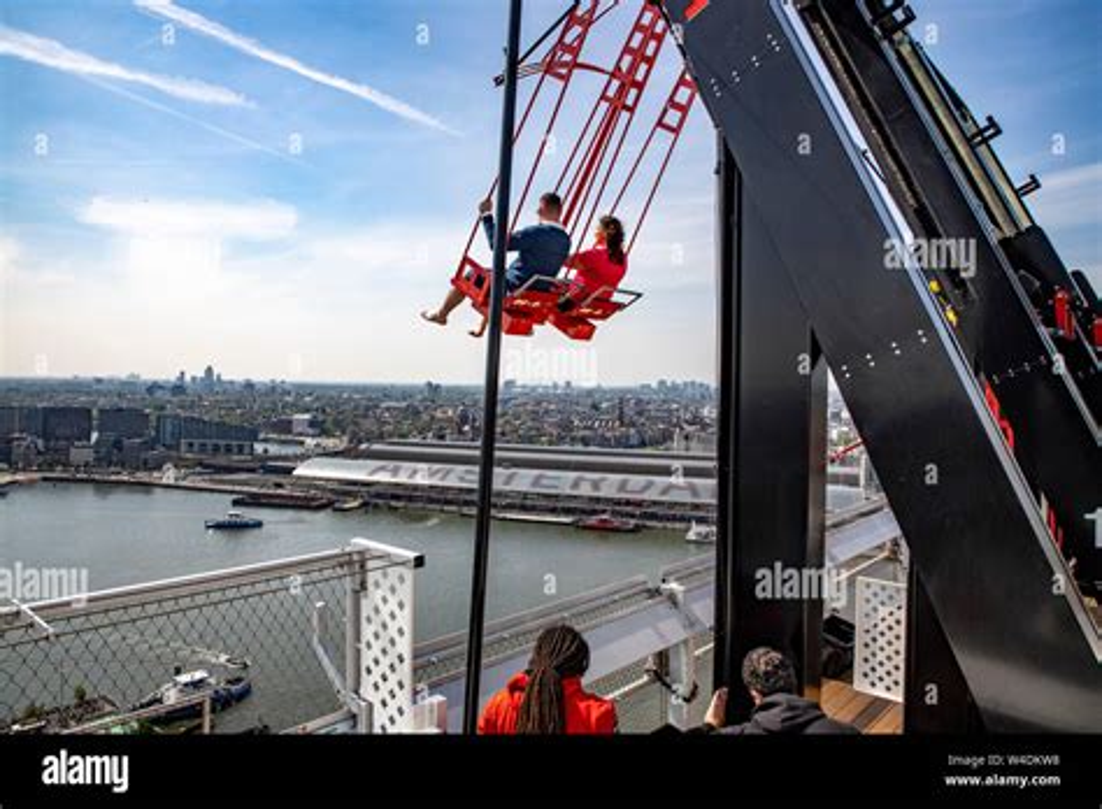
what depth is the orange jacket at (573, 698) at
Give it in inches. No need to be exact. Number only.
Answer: 113
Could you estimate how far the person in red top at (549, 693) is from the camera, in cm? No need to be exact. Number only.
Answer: 285
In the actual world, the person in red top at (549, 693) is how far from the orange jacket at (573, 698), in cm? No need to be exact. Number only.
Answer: 9
